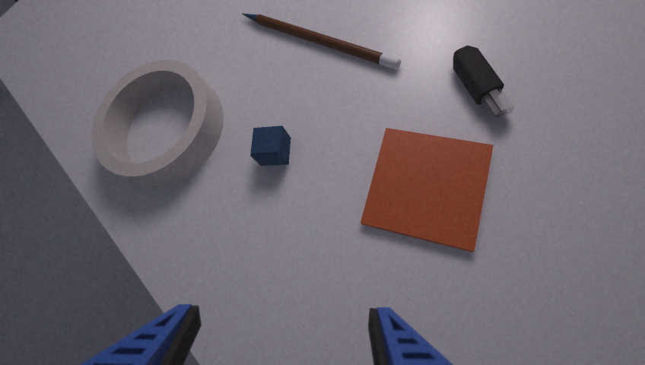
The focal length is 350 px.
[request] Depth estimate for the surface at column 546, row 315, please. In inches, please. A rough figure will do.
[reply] about 7 in
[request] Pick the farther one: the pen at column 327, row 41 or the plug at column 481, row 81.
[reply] the pen
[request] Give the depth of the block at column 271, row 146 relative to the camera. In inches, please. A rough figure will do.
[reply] about 9 in
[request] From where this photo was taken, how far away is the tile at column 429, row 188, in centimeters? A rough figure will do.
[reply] about 21 cm
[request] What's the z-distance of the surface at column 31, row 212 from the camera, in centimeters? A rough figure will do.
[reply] about 146 cm
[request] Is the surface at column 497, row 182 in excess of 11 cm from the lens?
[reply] yep
